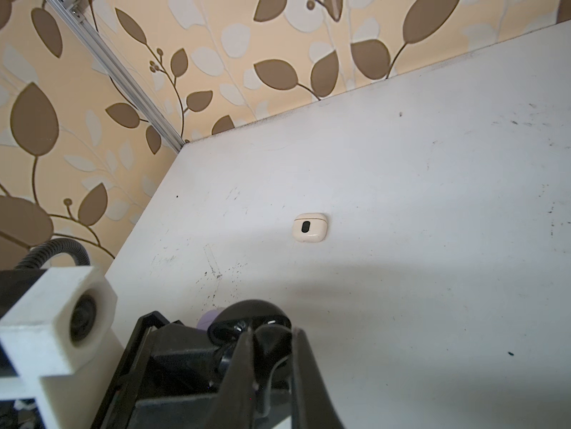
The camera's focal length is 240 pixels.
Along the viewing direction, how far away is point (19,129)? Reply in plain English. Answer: The camera is 472 millimetres from point (19,129).
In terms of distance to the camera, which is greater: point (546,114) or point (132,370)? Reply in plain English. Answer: Point (546,114), it's more distant.
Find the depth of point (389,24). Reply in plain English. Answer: The camera is 494 millimetres from point (389,24).
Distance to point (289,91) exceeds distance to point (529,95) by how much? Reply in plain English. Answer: Point (289,91) is 260 millimetres farther back.
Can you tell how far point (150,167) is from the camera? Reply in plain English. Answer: 746 millimetres from the camera.
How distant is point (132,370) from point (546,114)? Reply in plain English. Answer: approx 535 millimetres
